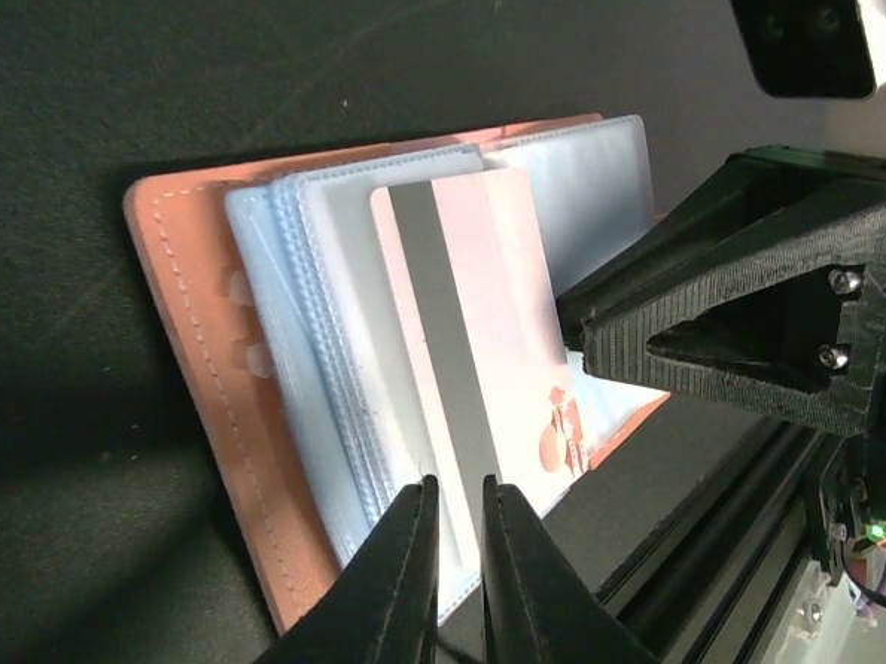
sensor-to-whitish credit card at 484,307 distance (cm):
14
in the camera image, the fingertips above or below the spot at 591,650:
above
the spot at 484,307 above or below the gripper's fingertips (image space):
above
